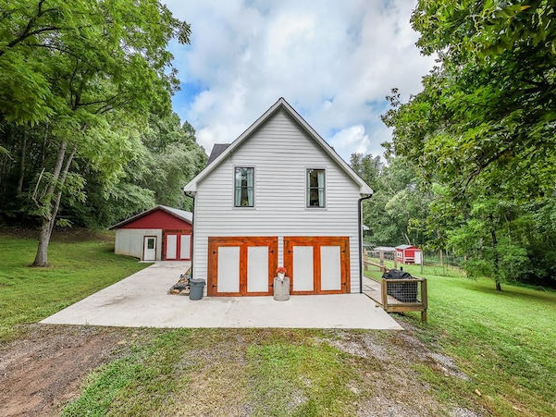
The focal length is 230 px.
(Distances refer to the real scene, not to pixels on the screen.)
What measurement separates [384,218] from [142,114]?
3482 centimetres

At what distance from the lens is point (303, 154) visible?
831cm

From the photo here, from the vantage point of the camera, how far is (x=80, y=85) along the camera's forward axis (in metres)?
8.05

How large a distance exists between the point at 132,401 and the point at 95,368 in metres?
1.24

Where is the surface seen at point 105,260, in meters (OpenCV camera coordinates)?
(-10.52, 3.16, 14.61)

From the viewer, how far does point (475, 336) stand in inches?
220

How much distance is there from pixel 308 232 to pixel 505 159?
5.36 m

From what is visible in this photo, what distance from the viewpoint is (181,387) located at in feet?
11.0

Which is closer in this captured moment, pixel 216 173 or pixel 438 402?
pixel 438 402

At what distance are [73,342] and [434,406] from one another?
248 inches

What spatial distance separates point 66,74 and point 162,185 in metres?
18.6

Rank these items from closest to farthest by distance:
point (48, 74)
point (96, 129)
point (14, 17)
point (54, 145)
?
point (14, 17) → point (48, 74) → point (96, 129) → point (54, 145)

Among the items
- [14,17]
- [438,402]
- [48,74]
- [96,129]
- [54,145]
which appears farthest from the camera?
[54,145]

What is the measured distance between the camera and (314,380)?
3.53m

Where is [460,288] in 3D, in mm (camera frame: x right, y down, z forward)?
(9727, 4237, 12238)

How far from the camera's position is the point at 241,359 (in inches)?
161

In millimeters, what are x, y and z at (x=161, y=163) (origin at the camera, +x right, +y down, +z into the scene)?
(-11858, -4632, 24303)

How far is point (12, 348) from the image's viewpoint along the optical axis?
4.44 metres

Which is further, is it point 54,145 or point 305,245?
point 54,145

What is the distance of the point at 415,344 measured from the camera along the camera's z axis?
4.86 meters

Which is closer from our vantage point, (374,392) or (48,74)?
(374,392)

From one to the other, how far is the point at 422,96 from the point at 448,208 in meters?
2.96

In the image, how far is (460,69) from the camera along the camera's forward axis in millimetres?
4933
